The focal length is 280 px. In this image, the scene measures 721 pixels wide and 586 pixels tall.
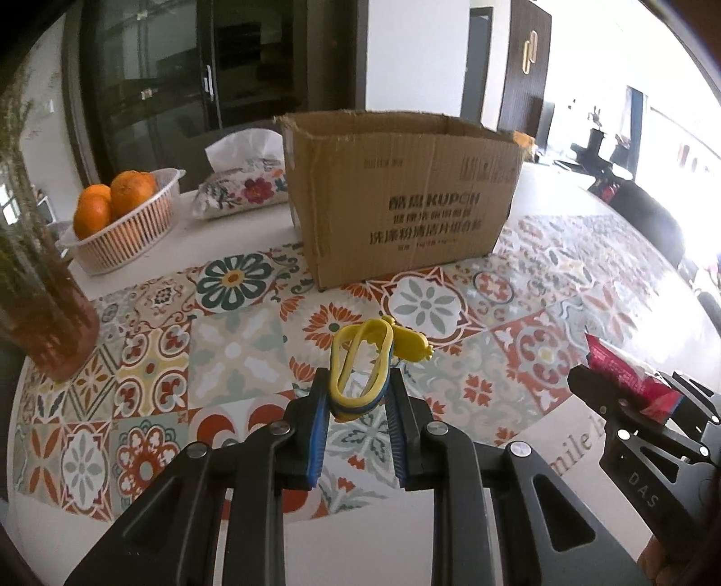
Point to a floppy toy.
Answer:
[361,364]

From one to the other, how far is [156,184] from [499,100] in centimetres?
299.1

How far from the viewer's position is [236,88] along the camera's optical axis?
6.838ft

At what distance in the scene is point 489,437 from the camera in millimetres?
178

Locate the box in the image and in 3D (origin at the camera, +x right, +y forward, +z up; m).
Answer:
(401, 194), at (0.038, 0.222, 0.096)

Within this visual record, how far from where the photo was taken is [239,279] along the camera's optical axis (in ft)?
0.954

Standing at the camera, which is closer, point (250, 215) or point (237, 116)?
point (250, 215)

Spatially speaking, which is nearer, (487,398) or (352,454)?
(352,454)

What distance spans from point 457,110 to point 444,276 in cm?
155.6

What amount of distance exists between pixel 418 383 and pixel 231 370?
0.510ft

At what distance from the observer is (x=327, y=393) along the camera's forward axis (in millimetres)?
99

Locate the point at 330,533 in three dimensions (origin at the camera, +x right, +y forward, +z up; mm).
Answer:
(-17, 133, -145)

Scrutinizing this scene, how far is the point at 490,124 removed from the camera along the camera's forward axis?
219.0 centimetres

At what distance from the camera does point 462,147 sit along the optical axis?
0.203 metres

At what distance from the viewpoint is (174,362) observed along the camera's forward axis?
0.701 ft

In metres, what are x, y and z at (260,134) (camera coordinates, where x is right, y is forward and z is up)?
(-0.154, 0.361, 0.274)

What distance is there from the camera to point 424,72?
1.046 metres

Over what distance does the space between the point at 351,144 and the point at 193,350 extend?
0.222m
